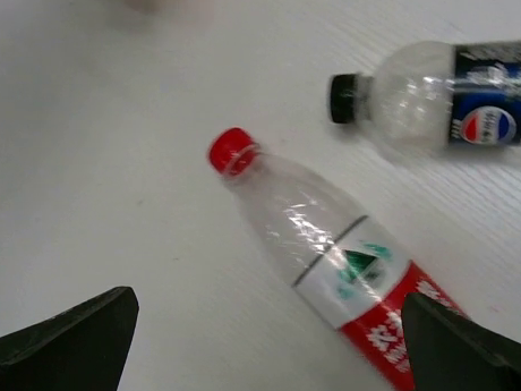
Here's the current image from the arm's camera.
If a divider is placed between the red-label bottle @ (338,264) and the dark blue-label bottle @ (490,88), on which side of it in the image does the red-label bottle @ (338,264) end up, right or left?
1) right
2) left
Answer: 2)
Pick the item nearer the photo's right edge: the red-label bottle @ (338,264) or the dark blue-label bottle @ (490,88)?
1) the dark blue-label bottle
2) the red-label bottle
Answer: 1)
